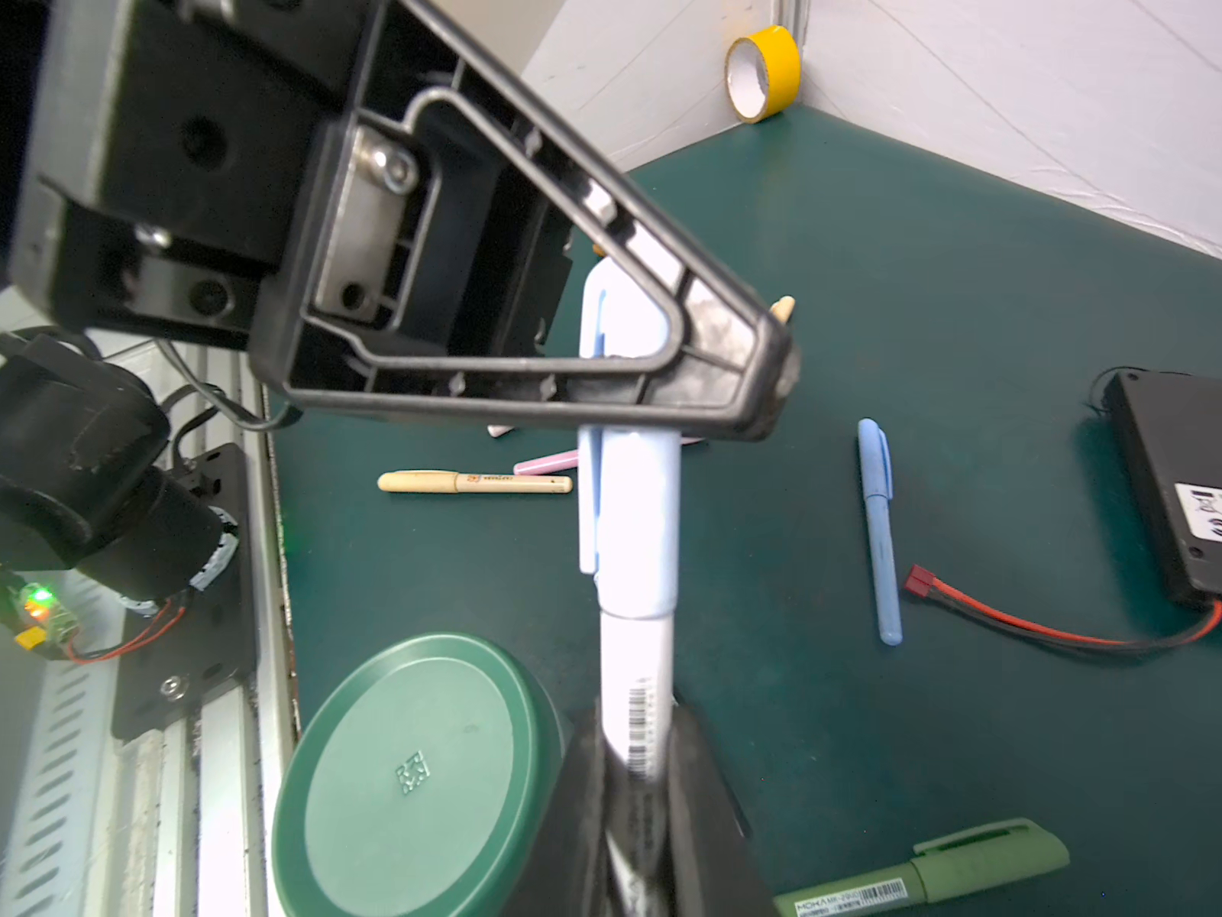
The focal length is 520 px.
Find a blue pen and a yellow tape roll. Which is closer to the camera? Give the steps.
Blue pen: at (868, 434), depth ~ 33.5 cm
Yellow tape roll: at (761, 68), depth ~ 63.6 cm
Depths: 33.5 < 63.6
Closer: blue pen
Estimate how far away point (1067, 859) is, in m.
0.20
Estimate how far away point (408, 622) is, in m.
0.30
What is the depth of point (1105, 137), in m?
0.46
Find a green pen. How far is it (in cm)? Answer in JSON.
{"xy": [980, 857], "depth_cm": 20.2}
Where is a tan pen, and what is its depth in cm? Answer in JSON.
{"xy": [399, 482], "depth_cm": 35.8}
